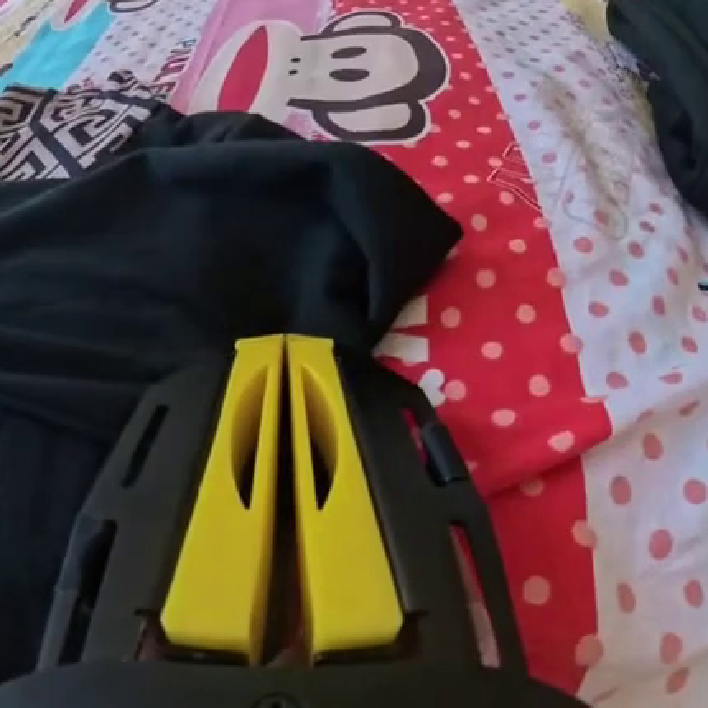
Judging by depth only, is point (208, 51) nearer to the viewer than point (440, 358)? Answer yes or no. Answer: No.
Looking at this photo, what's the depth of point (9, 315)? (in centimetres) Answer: 18.6 cm.
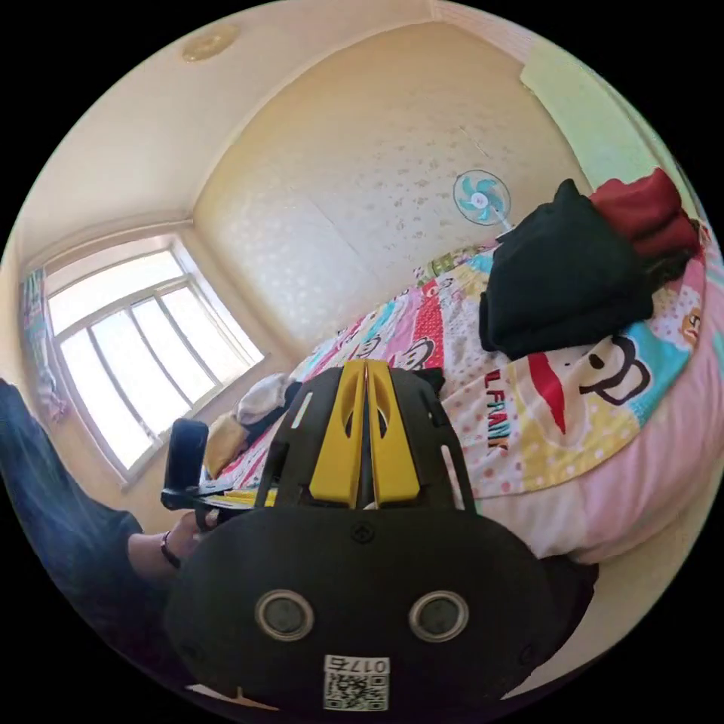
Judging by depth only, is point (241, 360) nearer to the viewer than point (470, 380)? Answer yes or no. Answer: No.
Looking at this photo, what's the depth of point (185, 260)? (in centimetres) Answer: 212.2 cm.
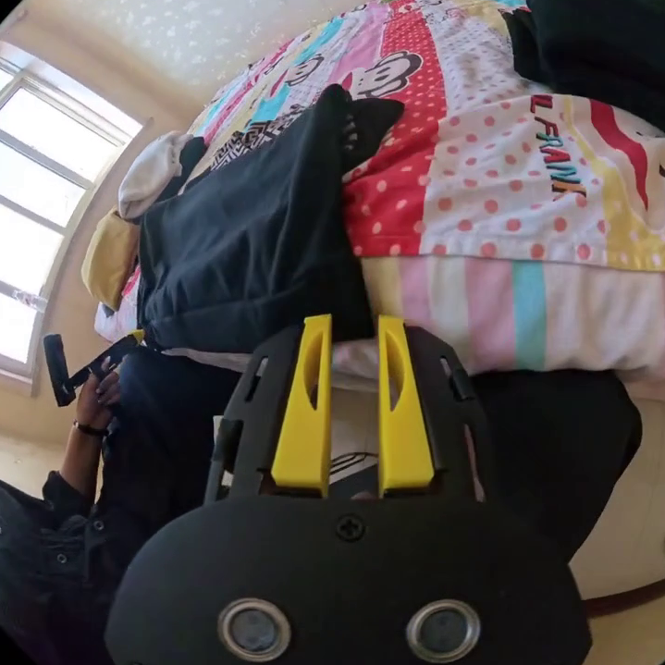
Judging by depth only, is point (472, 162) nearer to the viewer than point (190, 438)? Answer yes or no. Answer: Yes.
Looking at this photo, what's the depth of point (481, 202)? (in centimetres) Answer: 15.5 cm.
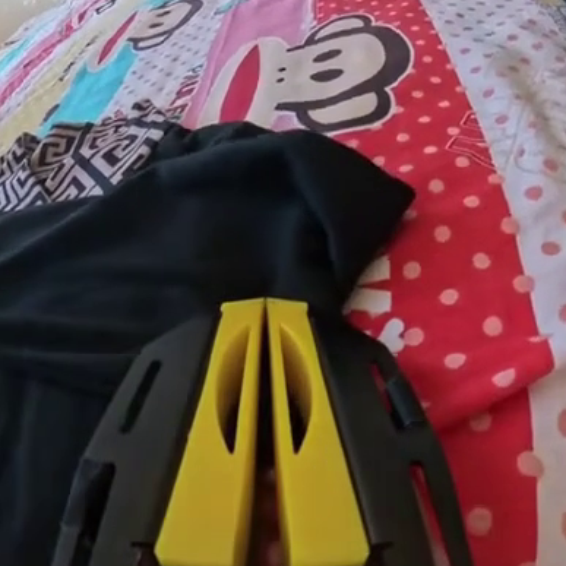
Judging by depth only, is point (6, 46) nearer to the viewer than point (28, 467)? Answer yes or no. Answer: No.
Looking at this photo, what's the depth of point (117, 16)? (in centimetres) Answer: 77.1 cm.
